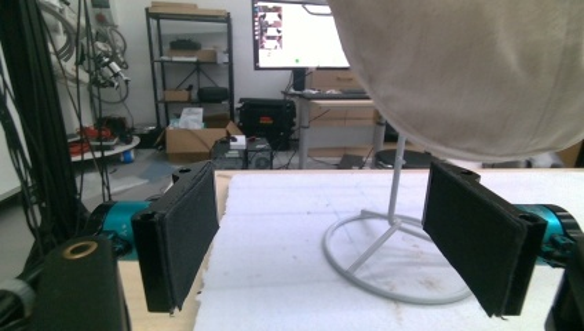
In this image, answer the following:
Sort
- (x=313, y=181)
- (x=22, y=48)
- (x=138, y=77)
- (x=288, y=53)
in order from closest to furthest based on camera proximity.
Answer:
(x=313, y=181) → (x=22, y=48) → (x=288, y=53) → (x=138, y=77)

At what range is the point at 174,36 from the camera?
3165 mm

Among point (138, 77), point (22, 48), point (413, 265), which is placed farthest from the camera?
point (138, 77)

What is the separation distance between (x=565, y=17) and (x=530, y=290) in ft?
0.75

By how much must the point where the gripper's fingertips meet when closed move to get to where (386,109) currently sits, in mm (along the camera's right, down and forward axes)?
(40, -36, 45)

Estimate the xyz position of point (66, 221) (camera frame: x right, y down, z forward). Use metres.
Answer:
(-0.762, 0.194, 1.005)

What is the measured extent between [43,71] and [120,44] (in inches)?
101.00

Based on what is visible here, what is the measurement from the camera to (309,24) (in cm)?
174.1

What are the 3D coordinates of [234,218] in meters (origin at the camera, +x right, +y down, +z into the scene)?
(-0.065, 0.063, 0.347)

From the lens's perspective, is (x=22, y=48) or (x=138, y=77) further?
(x=138, y=77)

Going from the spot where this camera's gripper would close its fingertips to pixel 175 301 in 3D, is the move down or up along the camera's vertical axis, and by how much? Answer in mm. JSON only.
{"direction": "down", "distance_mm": 27}

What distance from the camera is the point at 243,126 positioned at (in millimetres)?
2961

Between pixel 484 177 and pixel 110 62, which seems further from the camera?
pixel 110 62

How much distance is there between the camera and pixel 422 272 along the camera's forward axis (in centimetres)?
26.3

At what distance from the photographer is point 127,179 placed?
2.19 metres

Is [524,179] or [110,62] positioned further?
[110,62]

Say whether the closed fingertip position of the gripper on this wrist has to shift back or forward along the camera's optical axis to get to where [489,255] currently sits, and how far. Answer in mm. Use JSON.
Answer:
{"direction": "back", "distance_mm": 39}

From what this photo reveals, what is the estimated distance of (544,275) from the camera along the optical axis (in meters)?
0.27

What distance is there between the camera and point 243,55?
3244 mm

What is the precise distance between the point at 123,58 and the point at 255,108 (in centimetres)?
142.6

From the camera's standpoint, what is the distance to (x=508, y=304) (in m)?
0.07

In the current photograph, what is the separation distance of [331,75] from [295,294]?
104.78 inches

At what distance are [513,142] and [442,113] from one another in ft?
0.12

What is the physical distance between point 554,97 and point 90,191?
91.75 inches

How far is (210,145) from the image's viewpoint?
2.53 metres

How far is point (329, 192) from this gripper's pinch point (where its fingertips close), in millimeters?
326

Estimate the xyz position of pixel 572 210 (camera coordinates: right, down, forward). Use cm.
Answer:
(37.6, 6.1, 39.5)
